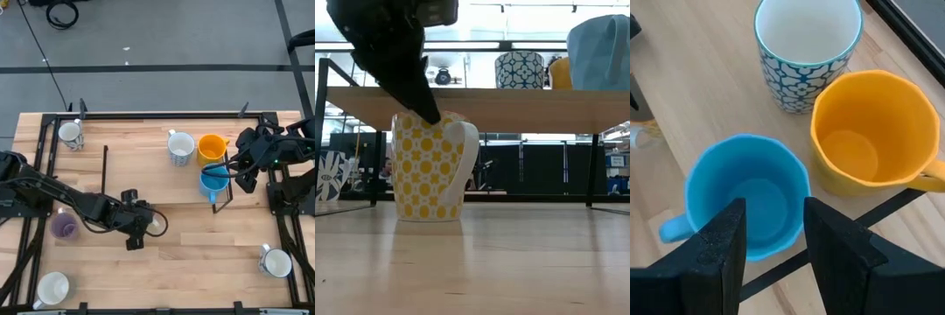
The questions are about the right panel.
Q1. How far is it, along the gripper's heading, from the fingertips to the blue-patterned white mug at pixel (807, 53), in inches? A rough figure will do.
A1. about 5 in

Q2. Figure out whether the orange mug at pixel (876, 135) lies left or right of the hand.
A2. right

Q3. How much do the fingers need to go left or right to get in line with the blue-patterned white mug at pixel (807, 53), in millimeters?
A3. right 34 mm

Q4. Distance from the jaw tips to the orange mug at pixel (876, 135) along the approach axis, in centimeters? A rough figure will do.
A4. about 17 cm

